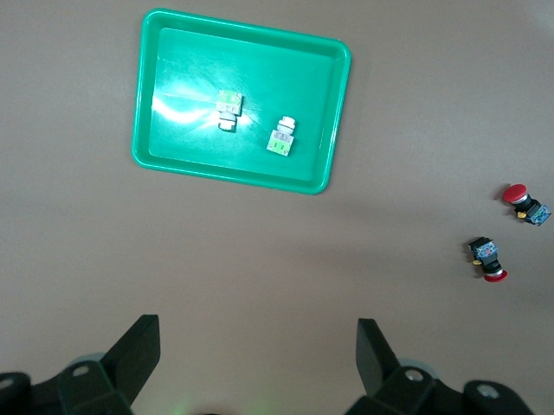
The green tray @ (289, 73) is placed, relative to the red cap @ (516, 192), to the left in this shot.
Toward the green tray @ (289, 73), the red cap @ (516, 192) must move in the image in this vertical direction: up.
